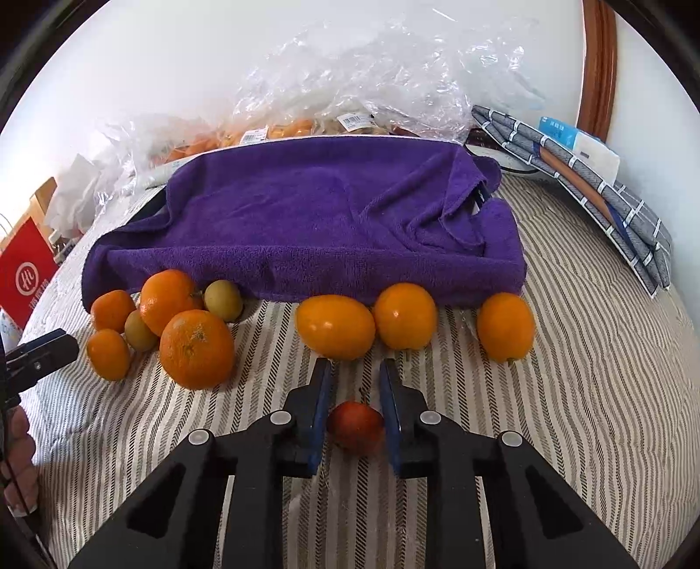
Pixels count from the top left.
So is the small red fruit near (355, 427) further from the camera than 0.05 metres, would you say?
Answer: Yep
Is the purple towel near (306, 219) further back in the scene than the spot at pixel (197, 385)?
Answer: Yep
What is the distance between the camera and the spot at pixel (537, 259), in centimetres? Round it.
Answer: 18
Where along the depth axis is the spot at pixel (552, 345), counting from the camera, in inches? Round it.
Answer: 5
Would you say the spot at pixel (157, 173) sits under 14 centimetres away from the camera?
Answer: Nope
